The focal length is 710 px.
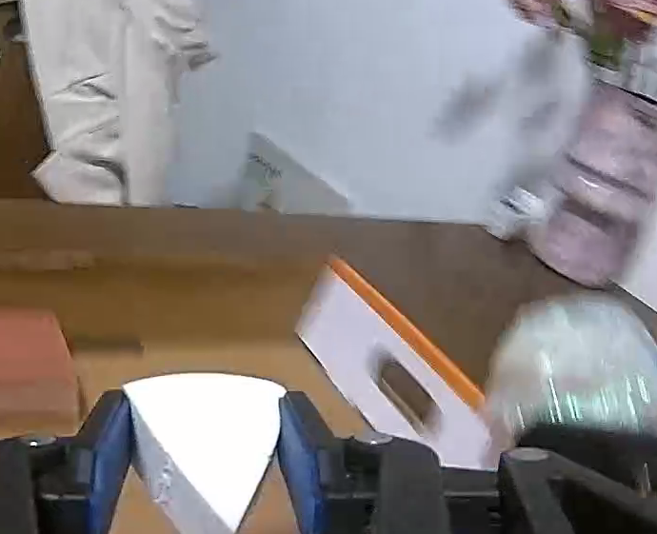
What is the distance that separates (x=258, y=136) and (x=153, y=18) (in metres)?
0.603

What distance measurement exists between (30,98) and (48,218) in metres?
0.535

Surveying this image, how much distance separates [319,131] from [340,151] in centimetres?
8.8

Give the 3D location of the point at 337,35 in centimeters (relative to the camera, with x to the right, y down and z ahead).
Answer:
(2.7, -47.4, 142.0)

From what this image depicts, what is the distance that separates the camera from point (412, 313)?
2.082ft

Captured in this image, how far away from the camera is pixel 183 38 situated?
1.093 m

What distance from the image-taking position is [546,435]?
0.174m

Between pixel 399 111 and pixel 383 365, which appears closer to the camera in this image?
pixel 383 365

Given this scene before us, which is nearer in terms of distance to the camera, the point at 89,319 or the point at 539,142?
the point at 89,319

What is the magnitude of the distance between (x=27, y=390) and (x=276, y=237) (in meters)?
0.385

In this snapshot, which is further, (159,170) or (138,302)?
(159,170)

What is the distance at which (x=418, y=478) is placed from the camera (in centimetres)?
9.6

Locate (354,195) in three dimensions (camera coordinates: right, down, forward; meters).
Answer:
(0.052, -0.137, 1.379)

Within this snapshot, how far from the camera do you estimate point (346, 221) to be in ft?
2.641

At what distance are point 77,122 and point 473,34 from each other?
0.656m

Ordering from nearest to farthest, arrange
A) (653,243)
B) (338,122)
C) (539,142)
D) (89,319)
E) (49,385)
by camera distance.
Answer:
(49,385), (89,319), (653,243), (539,142), (338,122)

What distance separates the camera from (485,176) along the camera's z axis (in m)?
1.114

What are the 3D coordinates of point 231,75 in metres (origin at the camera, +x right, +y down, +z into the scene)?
(-0.241, -0.491, 1.776)

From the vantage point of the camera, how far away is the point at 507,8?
1057 mm

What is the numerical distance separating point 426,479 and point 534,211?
0.865 meters

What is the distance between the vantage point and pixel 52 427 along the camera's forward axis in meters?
0.355

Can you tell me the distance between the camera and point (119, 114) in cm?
107.5

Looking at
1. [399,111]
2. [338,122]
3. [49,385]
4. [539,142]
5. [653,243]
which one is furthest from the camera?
[338,122]
